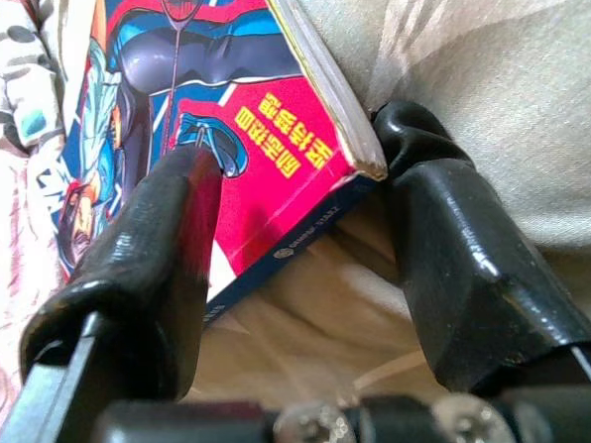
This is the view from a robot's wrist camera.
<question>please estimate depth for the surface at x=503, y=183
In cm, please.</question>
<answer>Roughly 7.9 cm</answer>
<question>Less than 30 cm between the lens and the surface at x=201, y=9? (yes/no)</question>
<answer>Yes</answer>
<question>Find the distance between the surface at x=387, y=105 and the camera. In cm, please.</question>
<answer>Roughly 8.4 cm</answer>
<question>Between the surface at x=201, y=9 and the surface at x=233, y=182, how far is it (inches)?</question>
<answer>Roughly 2.3 in</answer>
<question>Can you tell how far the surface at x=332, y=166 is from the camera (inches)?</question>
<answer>Roughly 3.1 in</answer>
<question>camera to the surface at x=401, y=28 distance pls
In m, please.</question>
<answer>Roughly 0.089 m</answer>
